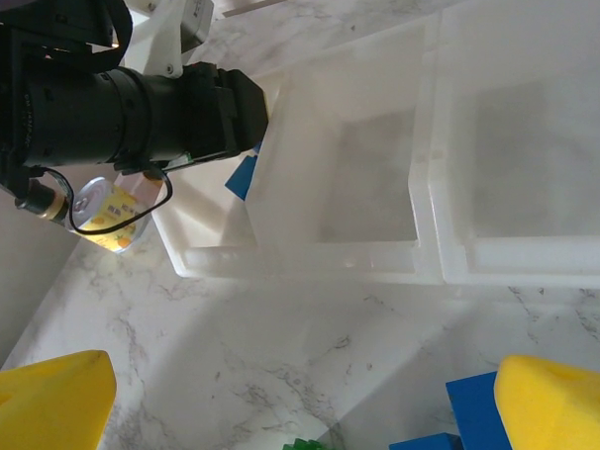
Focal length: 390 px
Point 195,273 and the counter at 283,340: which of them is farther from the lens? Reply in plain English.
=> Depth comparison of point 195,273 and the counter at 283,340: the farther is point 195,273.
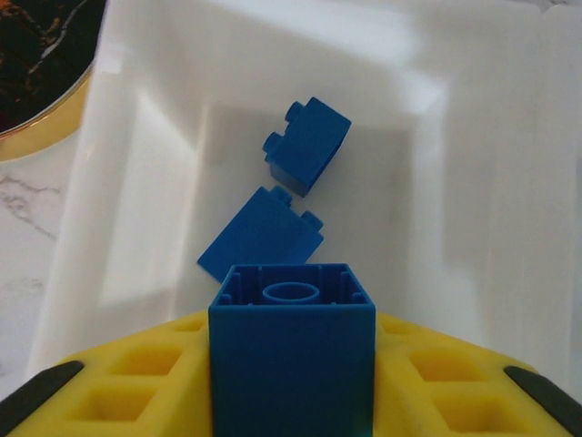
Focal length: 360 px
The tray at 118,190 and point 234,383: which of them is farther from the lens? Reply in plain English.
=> Depth comparison of the tray at 118,190 and point 234,383: the farther is the tray at 118,190.
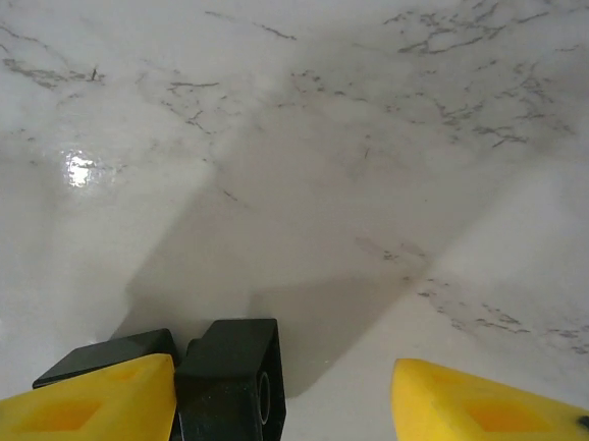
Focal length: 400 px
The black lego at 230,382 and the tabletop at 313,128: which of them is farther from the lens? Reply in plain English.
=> Depth comparison of the black lego at 230,382 and the tabletop at 313,128: the farther is the tabletop.
